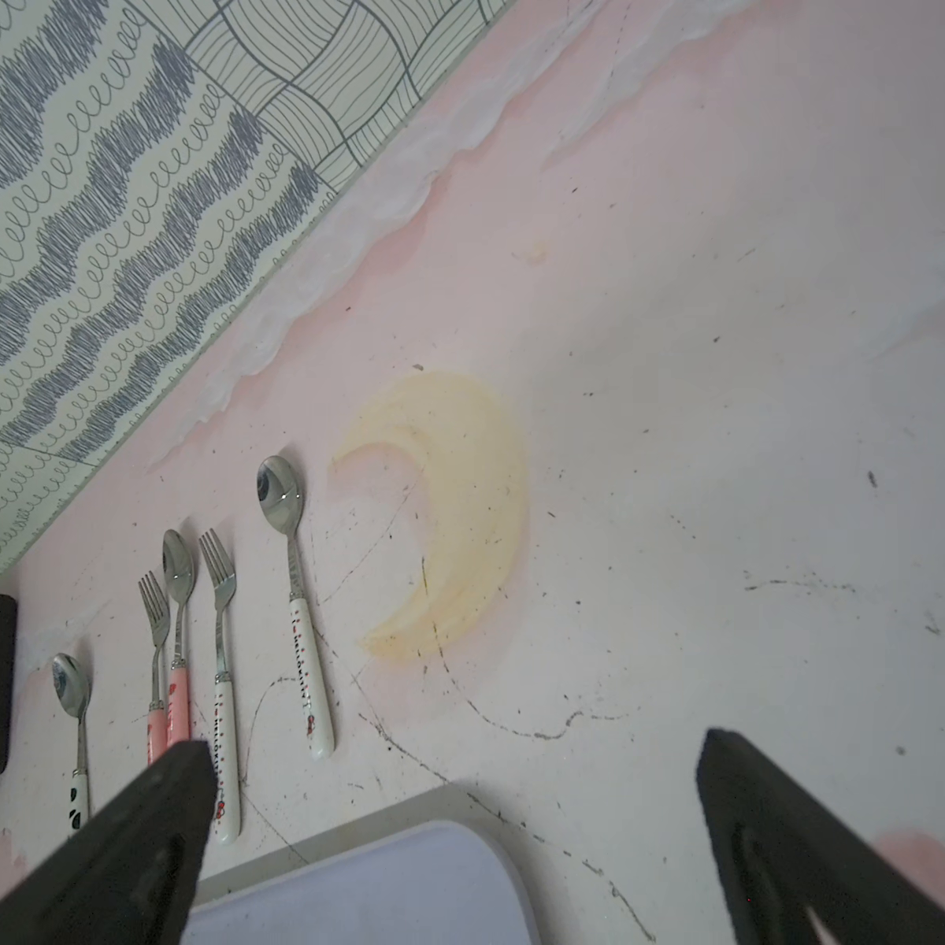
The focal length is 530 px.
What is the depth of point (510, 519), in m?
0.254
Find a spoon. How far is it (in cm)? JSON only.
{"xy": [280, 497], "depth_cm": 34.5}
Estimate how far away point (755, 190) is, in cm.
22.8
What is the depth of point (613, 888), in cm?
18.8
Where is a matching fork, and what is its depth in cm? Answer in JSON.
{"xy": [217, 562], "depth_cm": 38.7}
